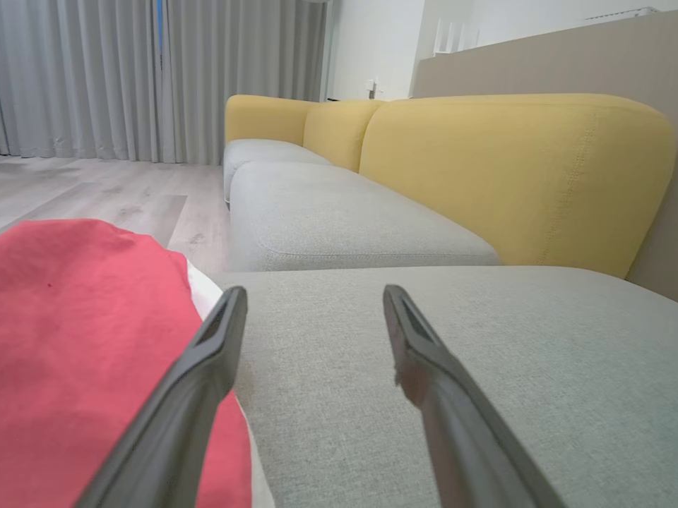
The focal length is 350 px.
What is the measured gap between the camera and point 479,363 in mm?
299

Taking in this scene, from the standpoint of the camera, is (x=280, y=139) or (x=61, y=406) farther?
(x=280, y=139)

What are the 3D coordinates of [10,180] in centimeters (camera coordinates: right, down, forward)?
(-211.0, -47.8, 203.3)

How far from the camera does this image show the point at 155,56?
9.659 ft

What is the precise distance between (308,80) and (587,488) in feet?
12.227

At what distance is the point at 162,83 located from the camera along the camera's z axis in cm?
302.6

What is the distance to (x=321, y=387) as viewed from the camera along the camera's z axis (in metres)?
0.247

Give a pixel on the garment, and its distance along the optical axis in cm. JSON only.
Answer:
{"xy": [24, 360], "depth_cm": 12.3}

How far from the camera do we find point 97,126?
2.965 meters

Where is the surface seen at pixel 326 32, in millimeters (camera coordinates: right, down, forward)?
(-116, -2051, 3245)

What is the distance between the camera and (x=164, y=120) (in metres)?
3.129

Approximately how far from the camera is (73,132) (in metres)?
2.909

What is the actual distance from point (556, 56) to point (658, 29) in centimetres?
28.3

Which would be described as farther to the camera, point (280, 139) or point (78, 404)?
point (280, 139)

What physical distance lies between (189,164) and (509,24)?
276.8cm

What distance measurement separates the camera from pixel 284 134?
269.5 centimetres

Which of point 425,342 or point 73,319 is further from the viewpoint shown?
point 73,319

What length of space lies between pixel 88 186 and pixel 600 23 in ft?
8.518
